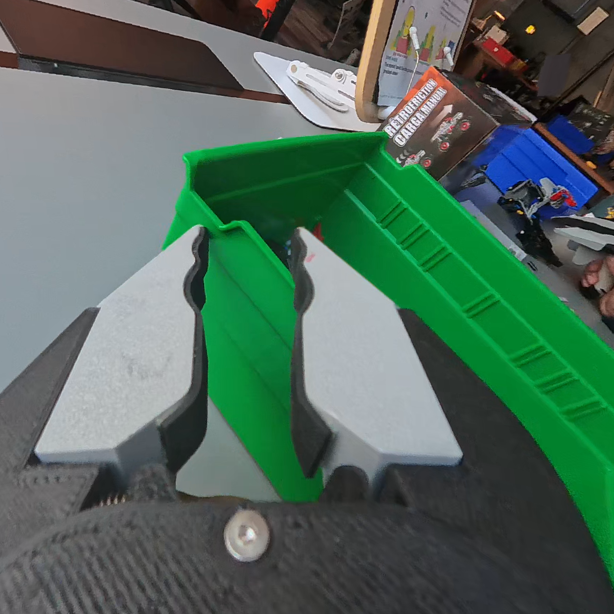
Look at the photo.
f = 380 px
1. How far away from the viewer does the green bin seen at <438, 255> sit? A rough figure will do.
310 millimetres
2. How far away from the viewer does the point at <214, 94> sit? A rough figure will do.
401 millimetres
3. How far away from the viewer does the point at <38, 244> sit? A rough figure will do.
187 millimetres
4. How far away from the viewer does the point at <192, 35> sit? A rough figure will do.
449 millimetres
5. How far away from the viewer does the point at <178, 227> sit? A rough figure will do.
170 millimetres
6. How far away from the viewer does the point at <70, 133> sit? A rough figure will do.
240 millimetres
7. What's the depth to the point at <518, 114>? A rough figure will do.
537 millimetres
